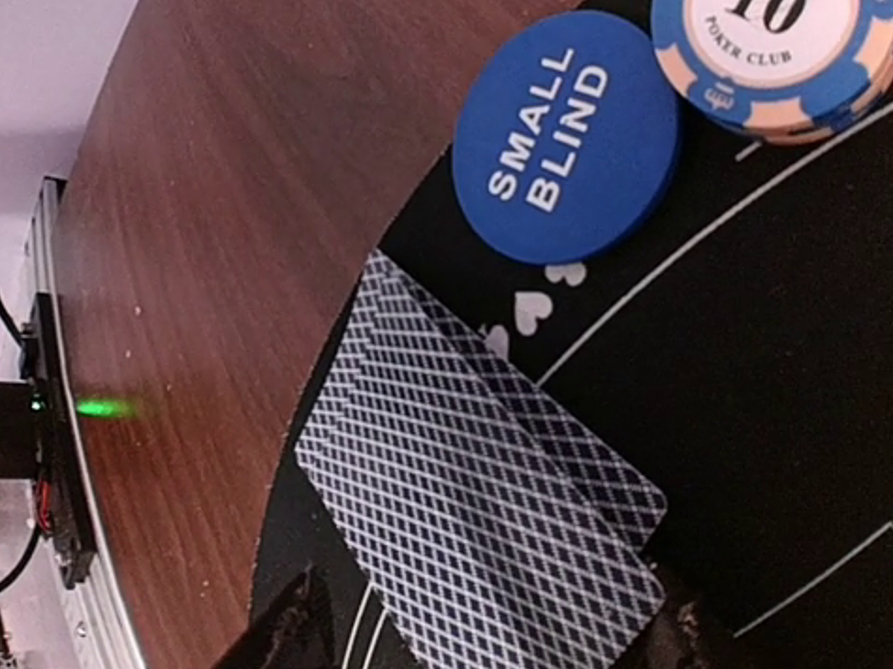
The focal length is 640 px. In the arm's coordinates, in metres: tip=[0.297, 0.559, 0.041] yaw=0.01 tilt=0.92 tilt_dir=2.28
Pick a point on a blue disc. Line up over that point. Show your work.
Blue disc: pixel (566, 130)
Spot straight below the gripper: (534, 585)
Gap right in the picture ≈ 0.012 m
Gap up in the picture ≈ 0.080 m
Picture right, in the arm's axes = (cos(yaw), sin(yaw)) = (cos(0.01), sin(0.01)) = (1.000, 0.010)
Picture up, in the arm's axes = (-sin(yaw), cos(yaw)) = (-0.010, 1.000)
Move = gap right × picture right + gap up × picture up = 0.012 × (1.000, 0.010) + 0.080 × (-0.010, 1.000) = (0.011, 0.080) m
Goal = tip + move = (0.297, 0.559) + (0.011, 0.080) = (0.308, 0.639) m
Distance to move = √(0.011² + 0.080²) = 0.081 m
Lined up to begin with (within 0.02 m)? 0.081 ≥ 0.02, so no
